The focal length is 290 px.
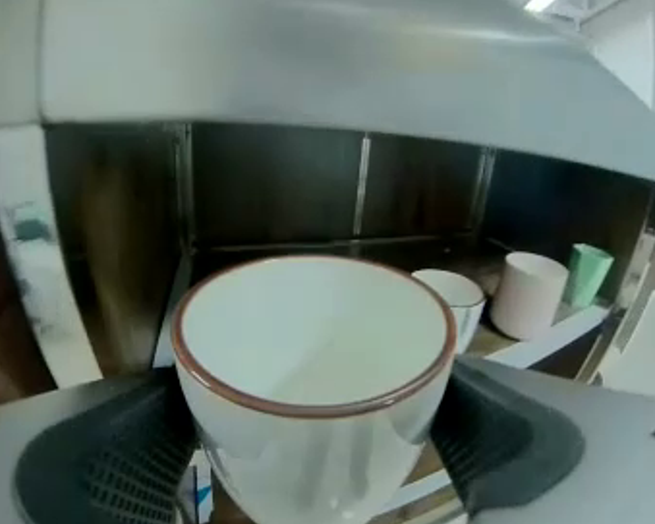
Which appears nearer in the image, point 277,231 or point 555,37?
point 555,37

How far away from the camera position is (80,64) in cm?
6.5

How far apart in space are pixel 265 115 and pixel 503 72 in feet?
0.392

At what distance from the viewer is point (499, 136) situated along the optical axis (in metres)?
0.132

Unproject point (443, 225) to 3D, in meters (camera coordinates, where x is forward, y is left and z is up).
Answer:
(0.734, -0.303, 0.091)

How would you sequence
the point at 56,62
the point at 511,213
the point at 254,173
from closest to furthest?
the point at 56,62
the point at 254,173
the point at 511,213

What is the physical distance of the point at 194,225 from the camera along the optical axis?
20.44 inches

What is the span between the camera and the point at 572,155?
162 mm

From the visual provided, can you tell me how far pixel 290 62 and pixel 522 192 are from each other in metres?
0.734

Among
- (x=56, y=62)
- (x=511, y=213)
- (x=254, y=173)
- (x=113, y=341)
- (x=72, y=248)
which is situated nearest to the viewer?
(x=56, y=62)

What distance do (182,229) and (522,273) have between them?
0.545 meters

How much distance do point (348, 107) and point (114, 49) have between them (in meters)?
0.087

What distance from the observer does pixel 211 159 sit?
483 millimetres

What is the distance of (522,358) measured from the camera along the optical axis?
0.334m

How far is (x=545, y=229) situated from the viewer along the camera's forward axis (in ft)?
1.916

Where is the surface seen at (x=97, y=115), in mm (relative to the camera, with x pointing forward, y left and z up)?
(75, 79, 48)

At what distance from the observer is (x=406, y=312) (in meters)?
0.079

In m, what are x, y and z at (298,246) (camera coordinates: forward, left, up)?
(0.602, 0.060, 0.032)

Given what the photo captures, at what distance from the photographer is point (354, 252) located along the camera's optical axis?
591 mm

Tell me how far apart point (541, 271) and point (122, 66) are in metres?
0.447

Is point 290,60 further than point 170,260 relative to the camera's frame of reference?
No

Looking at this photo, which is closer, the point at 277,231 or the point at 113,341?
the point at 113,341

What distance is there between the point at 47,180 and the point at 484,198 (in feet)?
2.805
